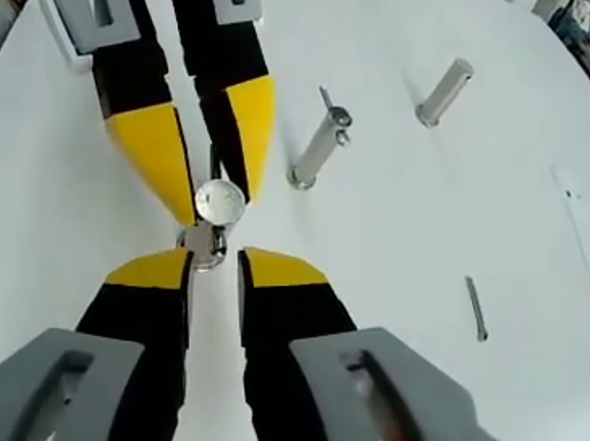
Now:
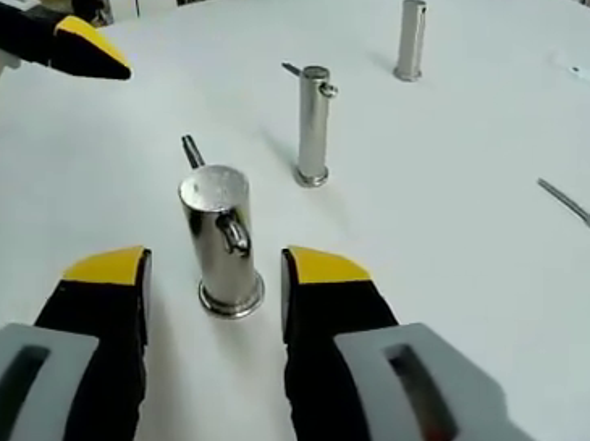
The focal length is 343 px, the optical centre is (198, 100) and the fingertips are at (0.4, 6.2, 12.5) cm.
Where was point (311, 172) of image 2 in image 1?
[302, 176]
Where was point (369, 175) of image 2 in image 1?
[345, 201]
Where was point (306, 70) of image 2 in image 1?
[334, 109]
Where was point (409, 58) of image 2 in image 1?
[436, 105]
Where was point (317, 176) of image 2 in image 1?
[304, 182]
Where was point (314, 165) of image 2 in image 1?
[307, 172]
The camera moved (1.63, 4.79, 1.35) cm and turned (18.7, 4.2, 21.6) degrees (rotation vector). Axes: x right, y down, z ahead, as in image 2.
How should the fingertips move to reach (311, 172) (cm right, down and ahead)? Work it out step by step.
Same point in image 1: (302, 176)
Lens distortion: small
Without the rotation = (302, 176) rotated by (-18.7, -4.2, -21.6) degrees = (330, 255)
Disparity in y = 255 - 172 = 83 px
Pixels from centre = 255 - 100 = 155 px
Depth = (focal length · move down - pixels from centre · move ahead) / disparity = (343 · 4.79 - 155 · 1.35) / 83 = (1642.97 - 209.25) / 83 = 1433.72 / 83 = 17.3 cm
Right of the camera ≈ 6.0 cm
Down from the camera ≈ 3.8 cm
From the fingertips = (right, down, depth) - fingertips = (6.0, 3.8, 17.3) - (0.4, 6.2, 12.5) = (5.6, -2.4, 4.8) cm
Would the fingertips close on that exact spot? no
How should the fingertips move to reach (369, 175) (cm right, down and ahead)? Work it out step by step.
Same point in image 1: (345, 201)
Lens distortion: large, but it has little effect on this depth
Without the rotation = (345, 201) rotated by (-18.7, -4.2, -21.6) degrees = (385, 263)
Disparity in y = 263 - 175 = 88 px
Pixels from centre = 263 - 100 = 163 px
Depth = (focal length · move down - pixels from centre · move ahead) / disparity = (343 · 4.79 - 163 · 1.35) / 88 = (1642.97 - 220.05) / 88 = 1422.92 / 88 = 16.2 cm
Right of the camera ≈ 9.1 cm
Down from the camera ≈ 3.9 cm
From the fingertips = (right, down, depth) - fingertips = (9.1, 3.9, 16.2) - (0.4, 6.2, 12.5) = (8.7, -2.3, 3.7) cm
Would the fingertips close on that exact spot? no
